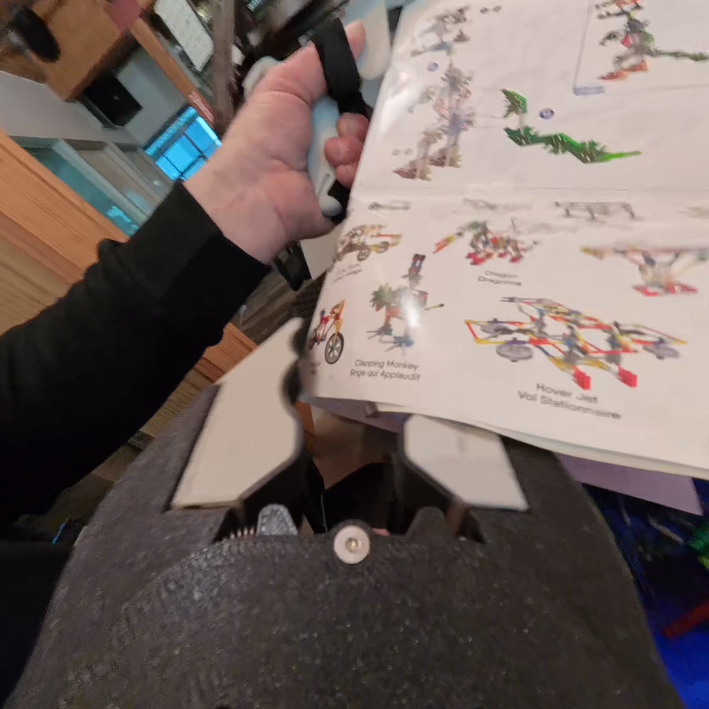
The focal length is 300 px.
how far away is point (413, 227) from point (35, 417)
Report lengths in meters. 0.264 meters
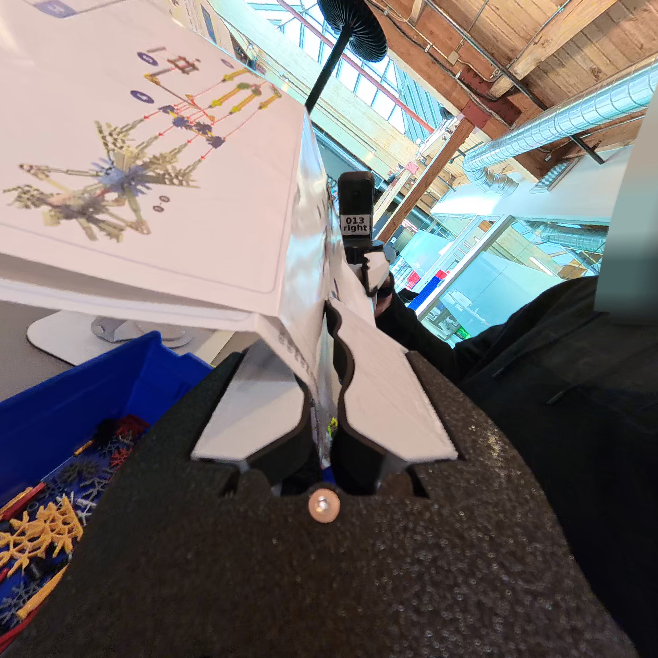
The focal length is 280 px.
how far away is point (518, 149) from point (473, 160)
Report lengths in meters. 1.117 meters
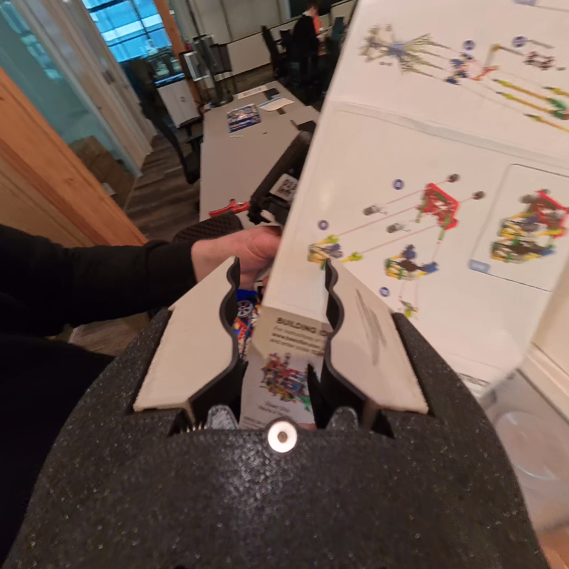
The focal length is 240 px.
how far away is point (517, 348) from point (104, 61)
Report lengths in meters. 6.273 meters
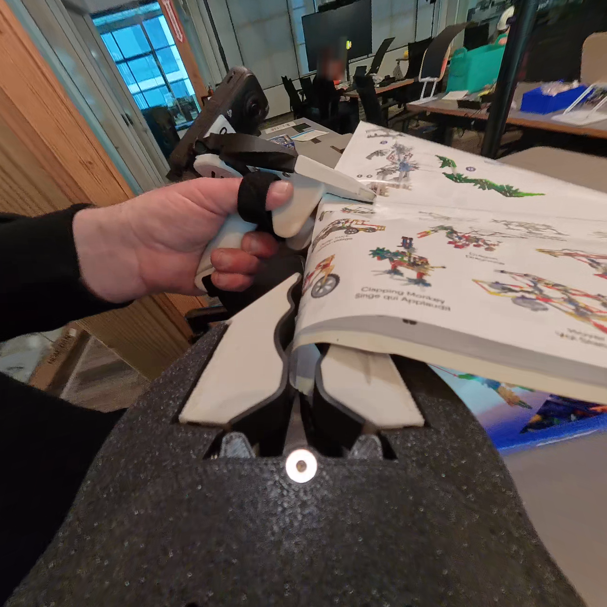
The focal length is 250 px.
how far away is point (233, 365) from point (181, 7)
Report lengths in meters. 7.887 meters
